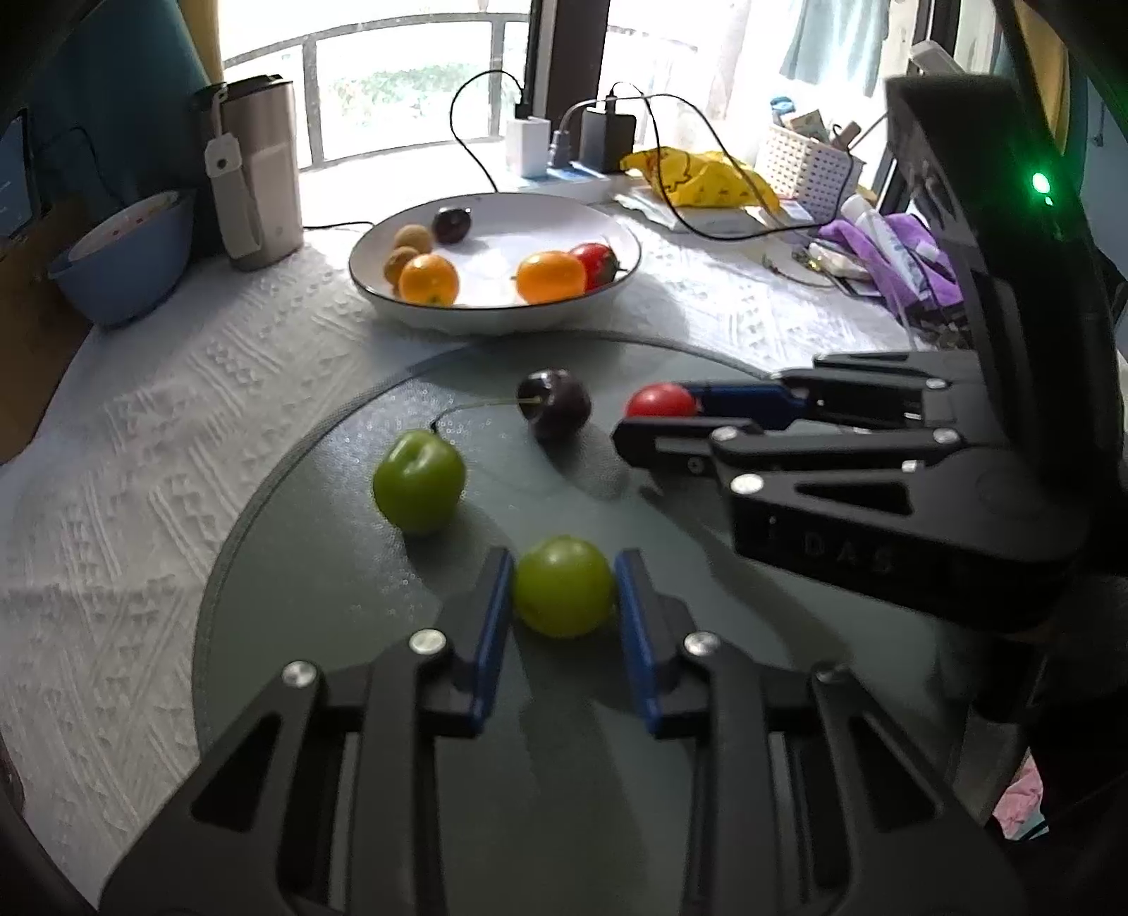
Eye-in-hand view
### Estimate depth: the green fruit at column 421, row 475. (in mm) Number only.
124

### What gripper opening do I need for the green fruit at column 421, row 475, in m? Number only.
0.028

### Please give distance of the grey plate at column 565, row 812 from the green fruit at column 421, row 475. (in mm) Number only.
109

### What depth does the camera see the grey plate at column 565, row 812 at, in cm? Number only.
8.9

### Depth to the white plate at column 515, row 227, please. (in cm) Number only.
29.0

